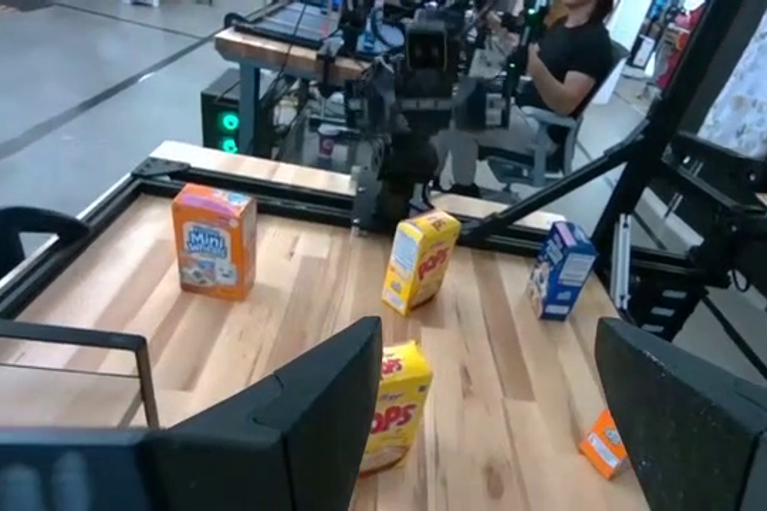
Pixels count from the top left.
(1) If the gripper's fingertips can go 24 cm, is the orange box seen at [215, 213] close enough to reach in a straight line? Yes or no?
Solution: no
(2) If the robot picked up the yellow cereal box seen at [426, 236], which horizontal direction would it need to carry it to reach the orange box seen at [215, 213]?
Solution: left
